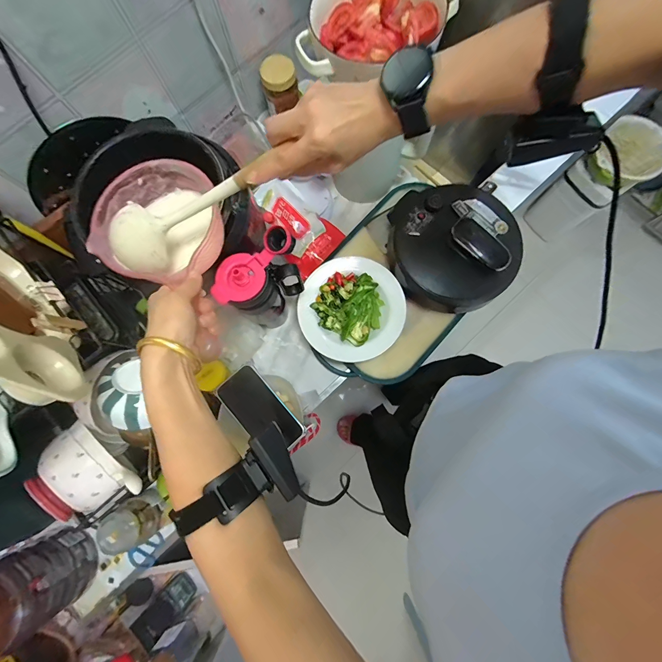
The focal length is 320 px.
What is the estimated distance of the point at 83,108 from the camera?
0.52 meters

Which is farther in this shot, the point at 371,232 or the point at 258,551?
the point at 371,232

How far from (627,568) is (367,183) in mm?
779

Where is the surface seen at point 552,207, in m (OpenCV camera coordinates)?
(0.962, -0.535, 1.389)

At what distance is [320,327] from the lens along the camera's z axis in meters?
0.65

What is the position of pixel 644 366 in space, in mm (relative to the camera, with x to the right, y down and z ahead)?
(175, 20, 179)

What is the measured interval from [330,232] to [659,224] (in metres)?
1.81

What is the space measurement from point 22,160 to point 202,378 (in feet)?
1.47

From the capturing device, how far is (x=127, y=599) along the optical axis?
113.8 centimetres

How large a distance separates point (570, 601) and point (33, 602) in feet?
2.43

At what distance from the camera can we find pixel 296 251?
27.10 inches

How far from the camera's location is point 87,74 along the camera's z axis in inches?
19.45

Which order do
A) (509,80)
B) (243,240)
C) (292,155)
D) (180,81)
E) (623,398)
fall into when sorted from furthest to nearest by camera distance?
(180,81) → (243,240) → (292,155) → (509,80) → (623,398)

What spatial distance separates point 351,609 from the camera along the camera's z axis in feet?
2.56

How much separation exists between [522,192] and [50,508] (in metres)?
1.11

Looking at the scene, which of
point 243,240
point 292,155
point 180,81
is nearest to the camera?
point 292,155

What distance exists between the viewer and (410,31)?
430 mm

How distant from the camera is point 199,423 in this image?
11.58 inches

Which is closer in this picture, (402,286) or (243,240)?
(243,240)

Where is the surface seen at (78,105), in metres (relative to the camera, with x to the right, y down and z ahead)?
(-0.403, -0.359, 0.510)

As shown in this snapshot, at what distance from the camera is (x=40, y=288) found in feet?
1.33

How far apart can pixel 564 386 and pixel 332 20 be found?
555 millimetres

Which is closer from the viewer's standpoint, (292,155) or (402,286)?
(292,155)
